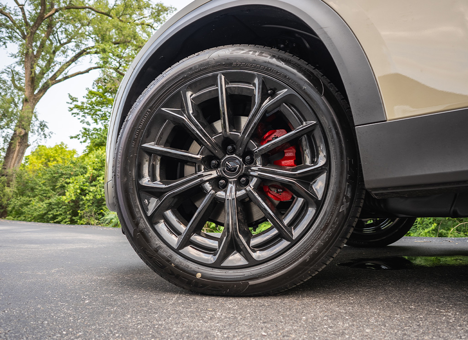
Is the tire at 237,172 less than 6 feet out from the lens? Yes
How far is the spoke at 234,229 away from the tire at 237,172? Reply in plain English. Estimated: 0.5 feet.
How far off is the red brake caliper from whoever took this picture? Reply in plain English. About 4.6 feet from the camera.
